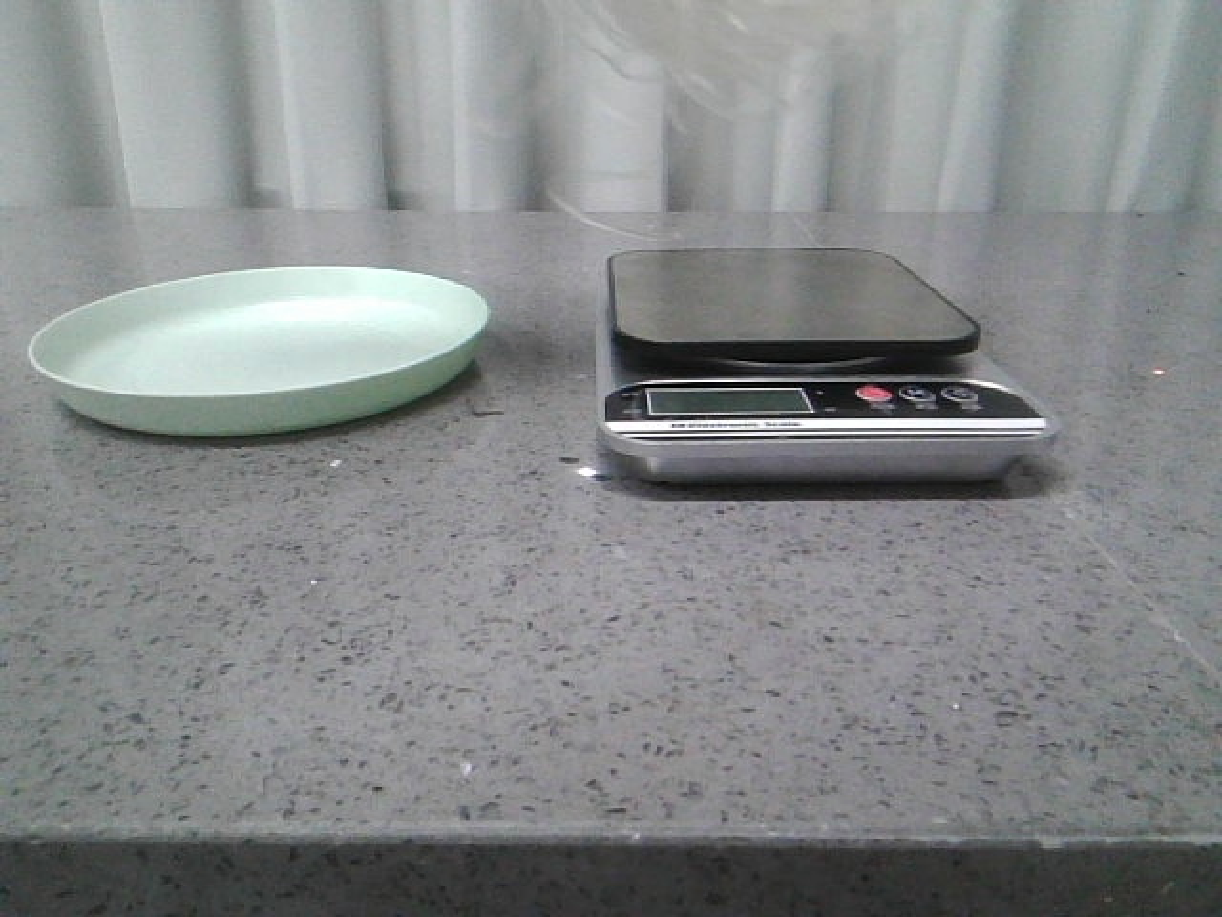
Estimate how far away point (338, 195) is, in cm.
76.3
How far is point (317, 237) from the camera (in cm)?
77.3
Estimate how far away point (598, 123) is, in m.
0.756
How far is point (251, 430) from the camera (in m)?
0.333
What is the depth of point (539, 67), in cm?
79.5
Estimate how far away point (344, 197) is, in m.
0.764
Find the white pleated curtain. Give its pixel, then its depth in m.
(107, 106), 0.827 m
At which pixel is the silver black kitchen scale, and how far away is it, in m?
(766, 350), 0.331 m
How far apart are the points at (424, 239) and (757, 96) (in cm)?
31.2
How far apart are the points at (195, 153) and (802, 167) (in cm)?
48.9
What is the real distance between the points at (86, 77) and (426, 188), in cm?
30.7
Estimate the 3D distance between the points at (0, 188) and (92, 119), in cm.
10.1
